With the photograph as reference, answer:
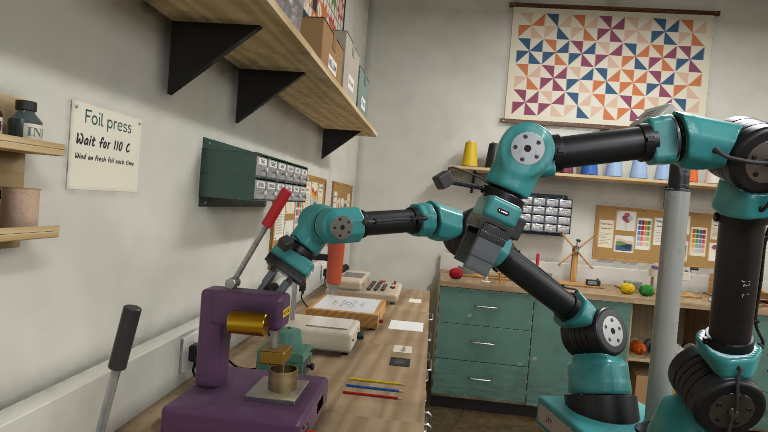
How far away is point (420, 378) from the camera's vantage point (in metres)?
1.432

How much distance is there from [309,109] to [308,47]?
880 millimetres

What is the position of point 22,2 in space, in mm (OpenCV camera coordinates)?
(-524, -309, 763)

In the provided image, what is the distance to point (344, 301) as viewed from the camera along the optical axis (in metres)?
2.116

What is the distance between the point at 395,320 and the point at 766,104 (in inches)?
133.75

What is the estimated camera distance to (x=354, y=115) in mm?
2250

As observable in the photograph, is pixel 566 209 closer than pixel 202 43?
No

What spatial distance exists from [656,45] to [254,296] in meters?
3.840

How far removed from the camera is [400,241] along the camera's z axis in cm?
404.3

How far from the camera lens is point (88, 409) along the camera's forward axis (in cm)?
90.5

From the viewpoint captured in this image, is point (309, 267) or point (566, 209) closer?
point (309, 267)

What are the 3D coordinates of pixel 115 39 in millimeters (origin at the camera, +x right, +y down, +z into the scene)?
(-502, -330, 983)

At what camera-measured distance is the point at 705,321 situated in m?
3.542

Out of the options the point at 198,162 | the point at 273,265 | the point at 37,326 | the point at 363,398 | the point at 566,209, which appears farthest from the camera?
the point at 566,209

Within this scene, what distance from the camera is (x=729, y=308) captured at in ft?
3.066

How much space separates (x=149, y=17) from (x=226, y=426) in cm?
82.6

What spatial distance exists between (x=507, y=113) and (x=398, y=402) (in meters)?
3.077

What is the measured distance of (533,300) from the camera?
335.0cm

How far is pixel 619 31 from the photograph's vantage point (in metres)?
3.848

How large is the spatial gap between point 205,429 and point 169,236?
0.489 metres

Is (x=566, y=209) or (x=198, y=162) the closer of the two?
(x=198, y=162)

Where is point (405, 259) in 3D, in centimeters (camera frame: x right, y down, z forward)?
(16.5, 33.4, 404.2)

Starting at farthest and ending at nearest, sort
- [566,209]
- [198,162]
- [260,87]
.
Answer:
[566,209]
[260,87]
[198,162]
